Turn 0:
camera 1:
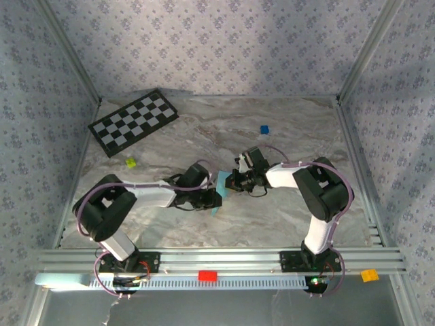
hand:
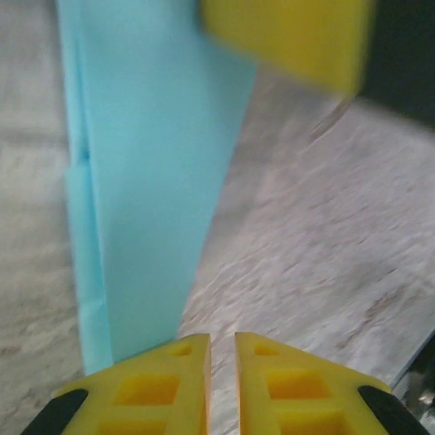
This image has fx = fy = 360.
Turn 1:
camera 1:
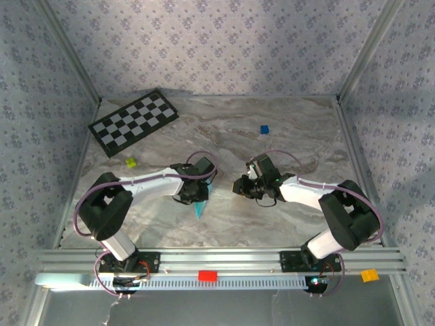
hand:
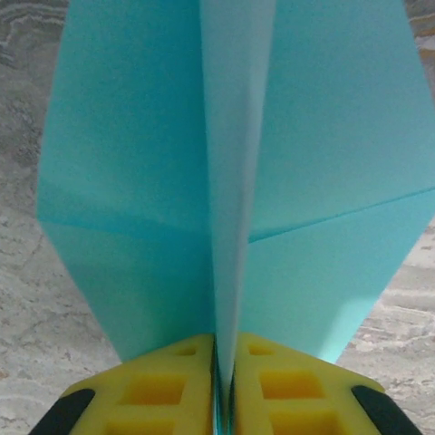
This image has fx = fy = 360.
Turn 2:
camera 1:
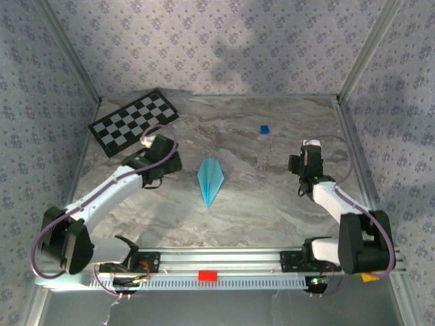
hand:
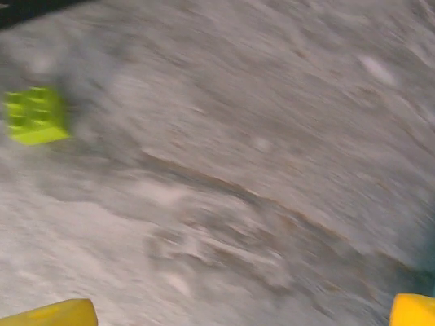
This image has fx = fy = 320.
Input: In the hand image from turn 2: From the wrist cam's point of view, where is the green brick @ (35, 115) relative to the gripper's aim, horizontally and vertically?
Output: left by 13.8 cm, up by 2.8 cm
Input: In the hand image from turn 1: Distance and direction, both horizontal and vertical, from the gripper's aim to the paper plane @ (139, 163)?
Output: left by 2.0 cm, up by 4.6 cm
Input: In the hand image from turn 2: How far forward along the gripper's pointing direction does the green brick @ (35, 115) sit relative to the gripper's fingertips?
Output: about 14.4 cm
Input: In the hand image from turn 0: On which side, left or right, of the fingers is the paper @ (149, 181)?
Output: left
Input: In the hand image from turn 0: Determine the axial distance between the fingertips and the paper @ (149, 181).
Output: about 0.9 cm
